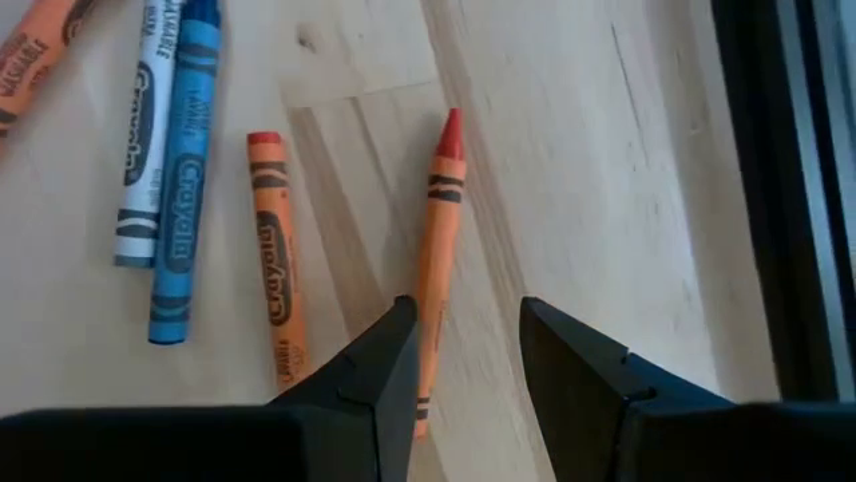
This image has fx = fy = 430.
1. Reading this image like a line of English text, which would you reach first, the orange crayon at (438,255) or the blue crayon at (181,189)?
The blue crayon.
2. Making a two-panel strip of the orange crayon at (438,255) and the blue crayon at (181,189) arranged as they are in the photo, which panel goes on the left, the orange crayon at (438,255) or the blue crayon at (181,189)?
The blue crayon.
